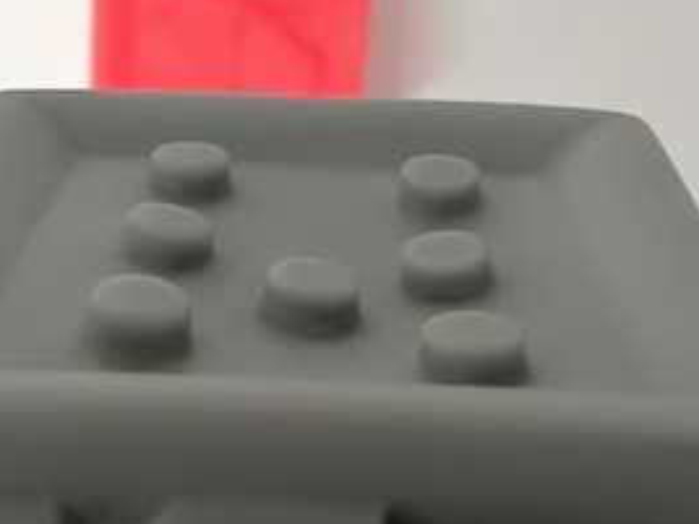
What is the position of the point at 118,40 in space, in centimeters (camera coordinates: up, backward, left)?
(4.3, -25.5, 4.5)

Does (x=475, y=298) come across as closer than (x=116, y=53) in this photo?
Yes

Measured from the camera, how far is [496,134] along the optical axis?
104 mm

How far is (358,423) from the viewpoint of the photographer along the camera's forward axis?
0.228ft

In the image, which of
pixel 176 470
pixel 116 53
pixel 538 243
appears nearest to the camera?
pixel 176 470

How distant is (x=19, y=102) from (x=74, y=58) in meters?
0.212

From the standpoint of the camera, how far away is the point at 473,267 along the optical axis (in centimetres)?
8.4

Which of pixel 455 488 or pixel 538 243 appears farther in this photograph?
pixel 538 243

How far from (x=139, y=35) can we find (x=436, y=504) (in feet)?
0.652

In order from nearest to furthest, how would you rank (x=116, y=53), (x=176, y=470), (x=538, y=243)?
1. (x=176, y=470)
2. (x=538, y=243)
3. (x=116, y=53)

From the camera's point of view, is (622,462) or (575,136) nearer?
(622,462)

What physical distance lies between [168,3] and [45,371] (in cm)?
19.1

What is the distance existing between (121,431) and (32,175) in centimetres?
3.1

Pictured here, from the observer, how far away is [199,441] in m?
0.070

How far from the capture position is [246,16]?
0.255 meters

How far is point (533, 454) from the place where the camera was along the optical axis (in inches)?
2.77

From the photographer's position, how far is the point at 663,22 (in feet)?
1.013

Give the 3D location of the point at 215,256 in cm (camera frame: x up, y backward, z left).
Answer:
(0.0, -8.6, 0.9)

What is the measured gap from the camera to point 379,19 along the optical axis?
1.007ft

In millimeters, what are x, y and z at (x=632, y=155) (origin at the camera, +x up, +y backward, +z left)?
(8, -103, -22)

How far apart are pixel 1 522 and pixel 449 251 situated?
0.032 m

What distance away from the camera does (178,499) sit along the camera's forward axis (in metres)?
0.071

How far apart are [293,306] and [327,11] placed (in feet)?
0.605
